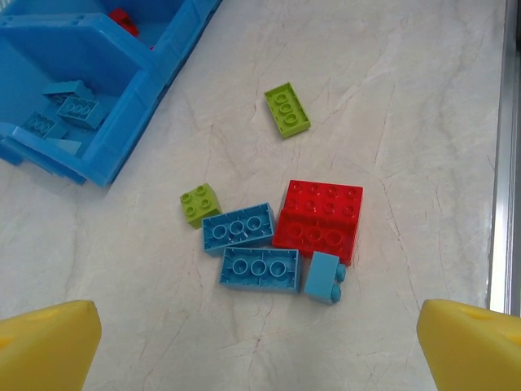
1. How much distance separates the camera from the small blue brick located at (x=326, y=274)? No need to be exact. Reply in plain English.
It's 23 cm away.
2. how wide the small green square located at (x=199, y=203) is? No need to be exact. Reply in plain English.
3 cm
